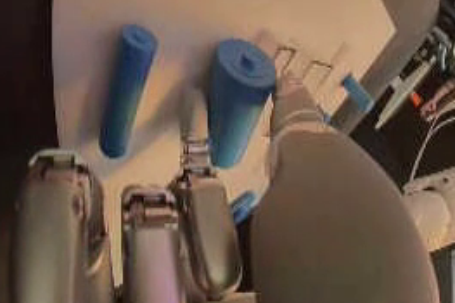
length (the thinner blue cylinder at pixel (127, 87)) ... 50 mm.
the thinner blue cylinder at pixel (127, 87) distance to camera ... 80 mm.
